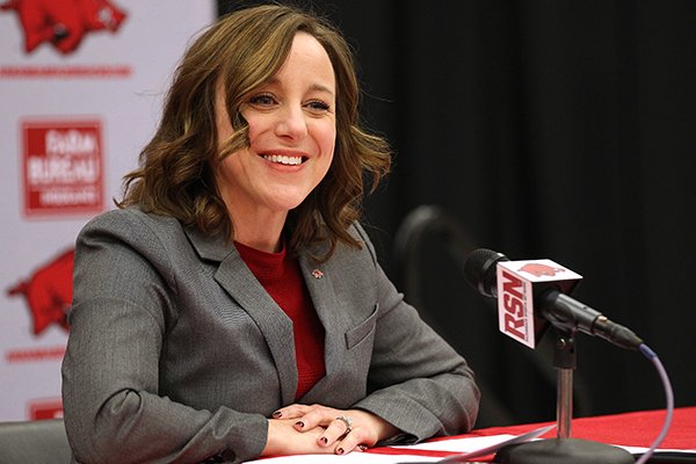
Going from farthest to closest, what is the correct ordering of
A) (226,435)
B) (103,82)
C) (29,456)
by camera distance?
(103,82) → (29,456) → (226,435)

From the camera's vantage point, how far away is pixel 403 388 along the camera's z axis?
511cm

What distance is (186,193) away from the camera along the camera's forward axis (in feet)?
16.1

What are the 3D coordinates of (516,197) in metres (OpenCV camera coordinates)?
(0.73, -0.15, 10.23)

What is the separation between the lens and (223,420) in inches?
167

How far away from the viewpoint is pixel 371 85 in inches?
374

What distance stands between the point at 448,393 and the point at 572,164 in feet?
17.2

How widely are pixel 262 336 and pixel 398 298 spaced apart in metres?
0.92

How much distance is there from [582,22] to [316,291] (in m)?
5.34

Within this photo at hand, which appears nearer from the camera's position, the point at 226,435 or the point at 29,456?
the point at 226,435

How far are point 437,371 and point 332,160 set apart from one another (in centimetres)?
53

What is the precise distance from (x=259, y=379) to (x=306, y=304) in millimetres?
501

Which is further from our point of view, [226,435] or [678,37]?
[678,37]

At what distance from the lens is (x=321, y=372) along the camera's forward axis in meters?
4.91

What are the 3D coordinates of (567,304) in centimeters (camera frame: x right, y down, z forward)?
(33, 11, 357)

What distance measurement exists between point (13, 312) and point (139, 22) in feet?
3.41

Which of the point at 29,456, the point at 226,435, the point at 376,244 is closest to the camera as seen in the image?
the point at 226,435

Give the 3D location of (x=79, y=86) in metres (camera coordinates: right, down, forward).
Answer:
(-0.85, -0.46, 7.50)

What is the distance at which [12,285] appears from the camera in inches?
287

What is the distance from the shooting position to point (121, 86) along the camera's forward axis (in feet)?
25.0

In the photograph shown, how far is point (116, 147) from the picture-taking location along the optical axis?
7.65 metres

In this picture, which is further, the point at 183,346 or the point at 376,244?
the point at 376,244

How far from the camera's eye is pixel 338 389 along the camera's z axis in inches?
193
